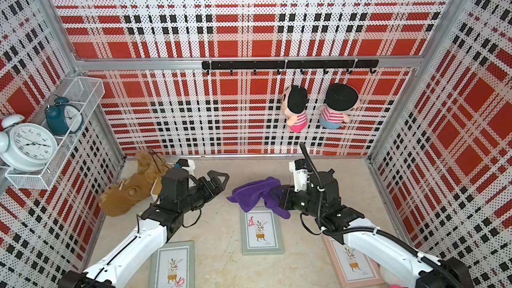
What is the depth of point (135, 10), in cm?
80.2
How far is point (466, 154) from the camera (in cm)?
77.2
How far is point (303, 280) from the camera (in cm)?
87.8
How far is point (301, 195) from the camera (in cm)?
72.9
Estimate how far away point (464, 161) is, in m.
0.792
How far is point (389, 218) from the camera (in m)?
1.042
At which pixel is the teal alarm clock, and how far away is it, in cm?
(63, 117), 72.3 cm
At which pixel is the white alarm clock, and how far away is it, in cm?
(21, 146), 62.6 cm
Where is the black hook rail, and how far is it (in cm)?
(373, 64), 90.3 cm
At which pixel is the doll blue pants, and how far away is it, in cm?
(339, 98), 94.1 cm
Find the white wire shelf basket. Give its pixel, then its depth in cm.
(85, 92), 92.2 cm
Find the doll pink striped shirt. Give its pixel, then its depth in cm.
(293, 101), 96.8 cm
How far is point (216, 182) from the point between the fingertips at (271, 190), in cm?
19.5
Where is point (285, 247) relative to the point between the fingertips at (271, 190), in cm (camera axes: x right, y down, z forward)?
6.5, 20.5, 11.0
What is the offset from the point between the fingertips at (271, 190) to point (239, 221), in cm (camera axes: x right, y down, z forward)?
-9.9, 12.3, 18.5
